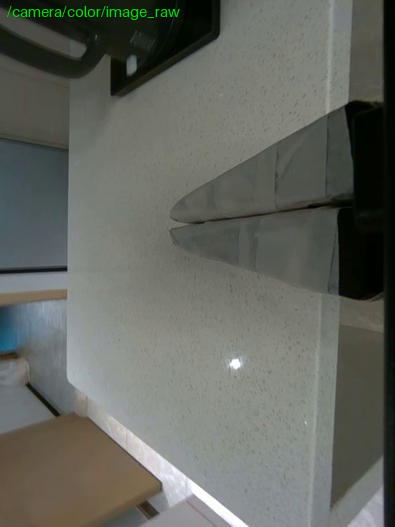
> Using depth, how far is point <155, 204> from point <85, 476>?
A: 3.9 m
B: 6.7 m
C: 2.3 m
C
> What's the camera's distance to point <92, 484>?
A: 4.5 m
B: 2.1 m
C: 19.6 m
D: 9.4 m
B
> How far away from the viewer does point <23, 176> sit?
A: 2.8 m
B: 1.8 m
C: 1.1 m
B
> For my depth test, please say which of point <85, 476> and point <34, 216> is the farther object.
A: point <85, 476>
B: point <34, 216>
A
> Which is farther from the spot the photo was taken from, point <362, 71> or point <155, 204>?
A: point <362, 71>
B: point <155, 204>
A
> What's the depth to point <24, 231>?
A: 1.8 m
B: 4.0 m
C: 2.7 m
A
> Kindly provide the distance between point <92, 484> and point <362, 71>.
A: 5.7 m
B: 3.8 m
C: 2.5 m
C
